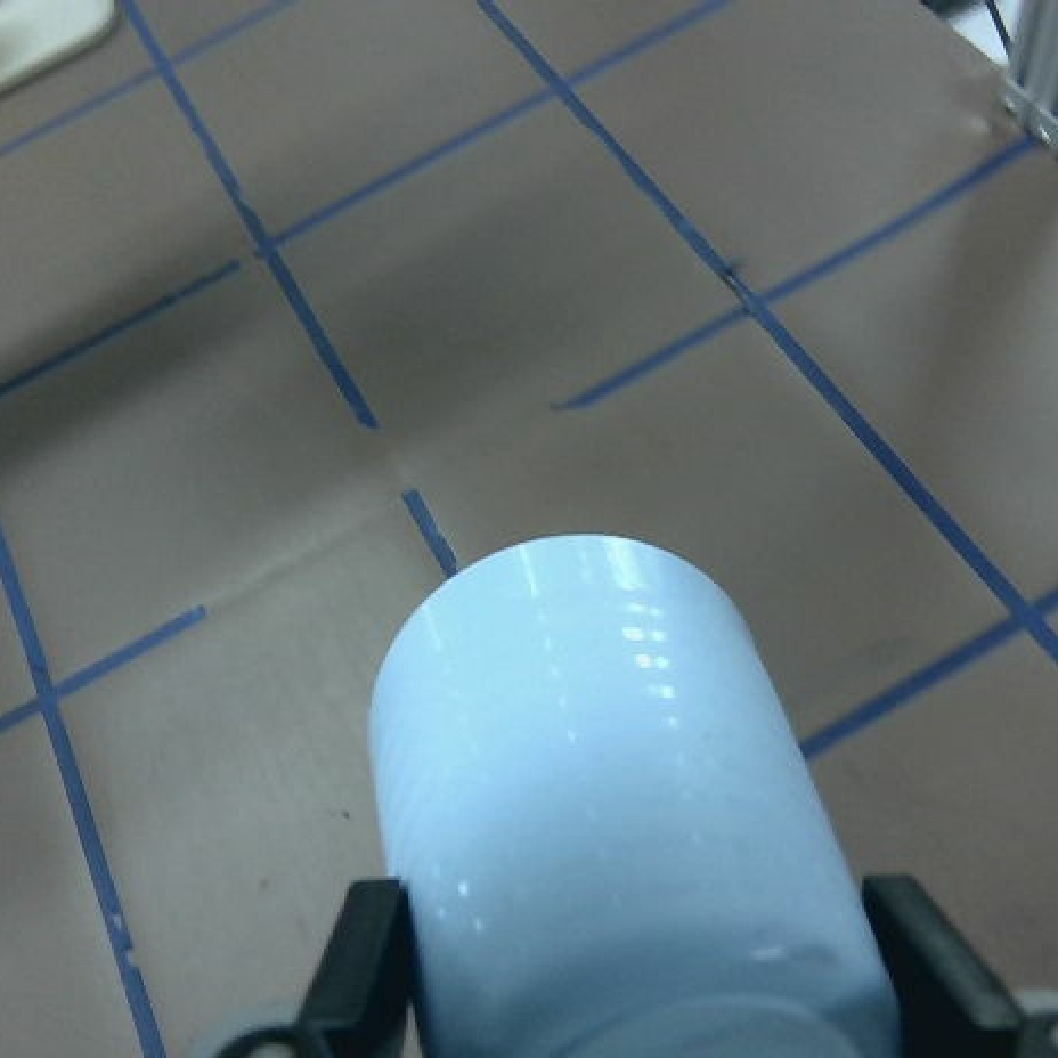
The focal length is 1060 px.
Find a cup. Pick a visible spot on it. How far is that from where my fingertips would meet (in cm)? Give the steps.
Where the fingertips would meet: at (632, 931), depth: about 16.0 cm
Cup: at (637, 917), depth: about 13.2 cm
Forward = object depth - fingertip depth = 13.2 - 16.0 = -2.8 cm
Right of the fingertips: about -0.2 cm
Down from the fingertips: about -1.2 cm
Distance = sqrt(forward^2 + right^2 + down^2) = sqrt((-2.8)^2 + (-0.2)^2 + (-1.2)^2) = 3.1 cm
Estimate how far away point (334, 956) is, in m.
0.13
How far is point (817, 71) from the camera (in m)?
0.72
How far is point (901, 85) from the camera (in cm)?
69.8
